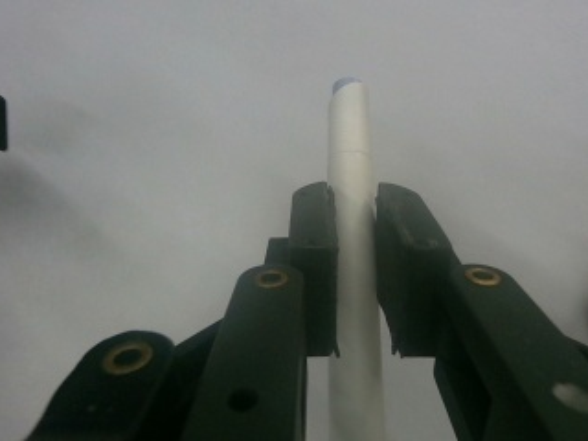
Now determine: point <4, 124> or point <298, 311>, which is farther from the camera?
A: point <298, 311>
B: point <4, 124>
B
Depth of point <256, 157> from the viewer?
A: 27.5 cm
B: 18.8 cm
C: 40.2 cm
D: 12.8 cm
B
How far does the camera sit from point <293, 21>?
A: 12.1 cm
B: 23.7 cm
B
